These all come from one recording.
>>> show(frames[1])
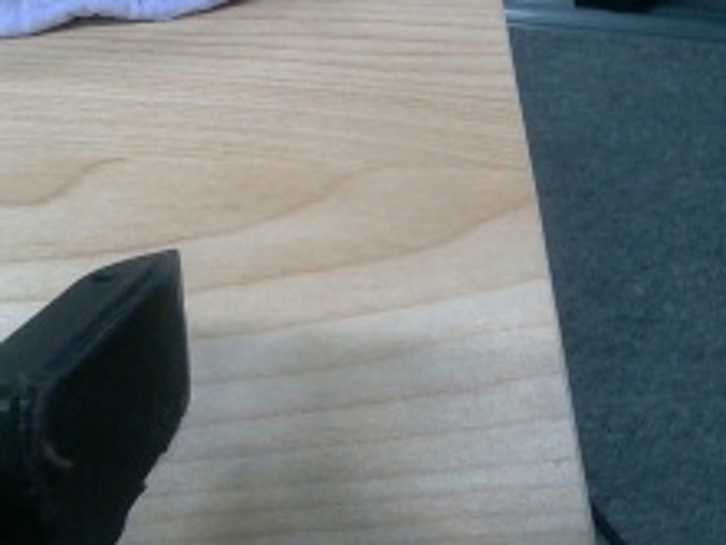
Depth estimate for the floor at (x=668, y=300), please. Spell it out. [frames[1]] thirty-five inches
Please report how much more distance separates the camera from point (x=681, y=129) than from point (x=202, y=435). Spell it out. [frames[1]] thirty-eight inches
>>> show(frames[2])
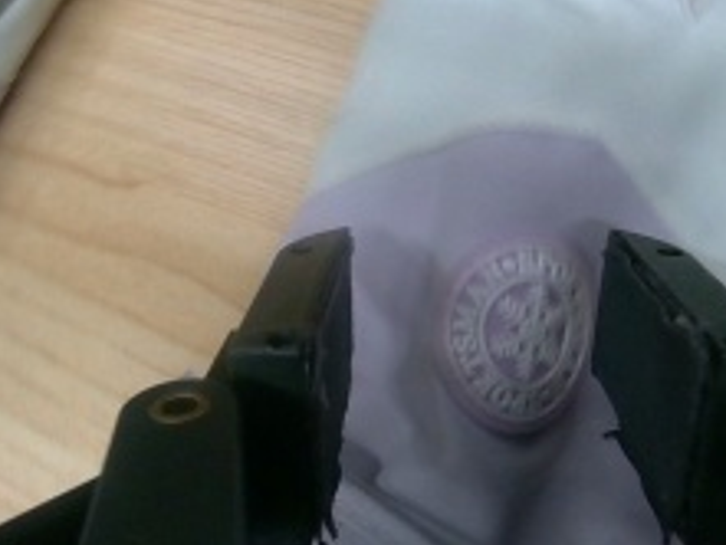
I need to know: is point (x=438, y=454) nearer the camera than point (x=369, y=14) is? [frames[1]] yes
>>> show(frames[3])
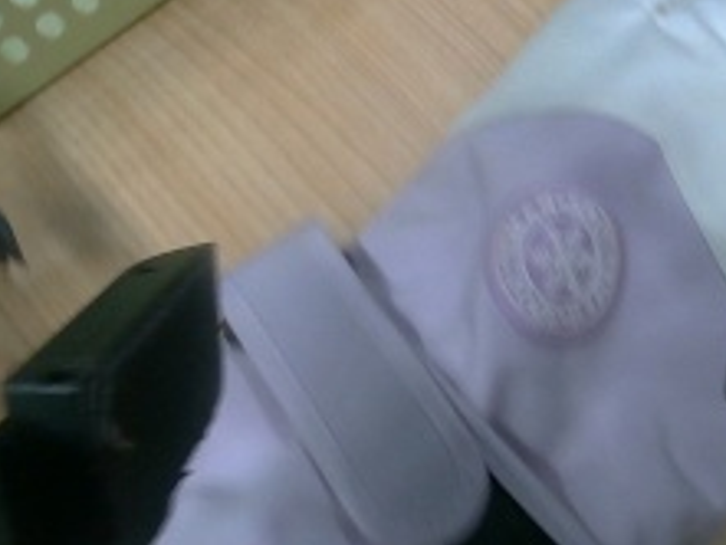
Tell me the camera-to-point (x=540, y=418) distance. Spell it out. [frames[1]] five inches
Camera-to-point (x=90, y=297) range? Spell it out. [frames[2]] seven inches
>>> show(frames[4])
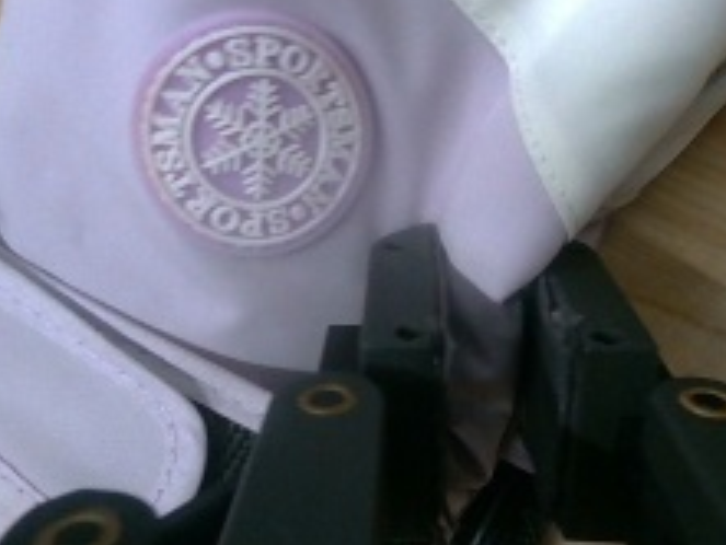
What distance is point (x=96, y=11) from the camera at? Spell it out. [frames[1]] seven inches
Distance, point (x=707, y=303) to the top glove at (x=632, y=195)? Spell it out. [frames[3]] one inch
